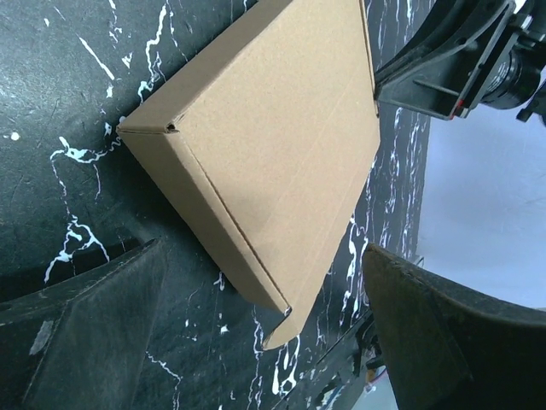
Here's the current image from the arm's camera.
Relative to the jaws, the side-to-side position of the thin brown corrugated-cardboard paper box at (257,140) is 0.1 in left.
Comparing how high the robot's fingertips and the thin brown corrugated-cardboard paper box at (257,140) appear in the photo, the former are lower.
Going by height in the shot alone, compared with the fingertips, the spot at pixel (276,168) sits higher.
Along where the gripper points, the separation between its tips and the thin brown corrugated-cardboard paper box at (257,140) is 1.3 in.
